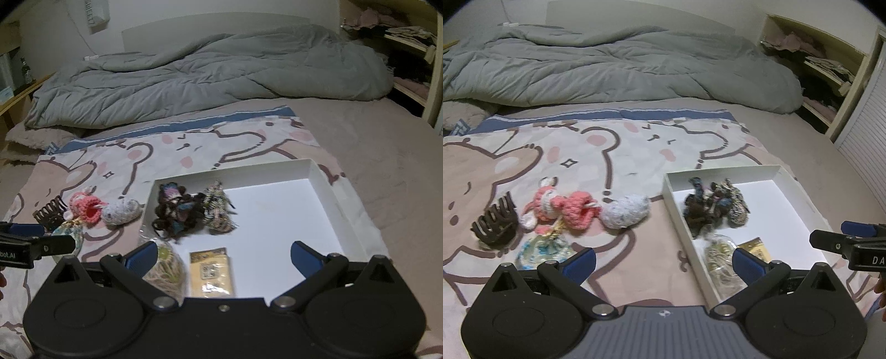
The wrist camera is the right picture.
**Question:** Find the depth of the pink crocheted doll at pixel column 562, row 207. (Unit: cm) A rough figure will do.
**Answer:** 27 cm

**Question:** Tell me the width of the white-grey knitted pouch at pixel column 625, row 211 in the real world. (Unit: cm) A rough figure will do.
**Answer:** 5 cm

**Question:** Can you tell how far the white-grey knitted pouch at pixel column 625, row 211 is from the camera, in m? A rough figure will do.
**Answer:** 0.30 m

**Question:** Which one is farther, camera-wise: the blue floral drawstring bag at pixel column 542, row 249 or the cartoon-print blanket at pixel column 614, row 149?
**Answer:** the cartoon-print blanket

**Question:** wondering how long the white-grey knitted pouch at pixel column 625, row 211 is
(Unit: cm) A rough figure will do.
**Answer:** 8 cm

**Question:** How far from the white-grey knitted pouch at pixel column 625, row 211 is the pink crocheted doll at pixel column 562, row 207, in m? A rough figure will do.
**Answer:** 0.09 m

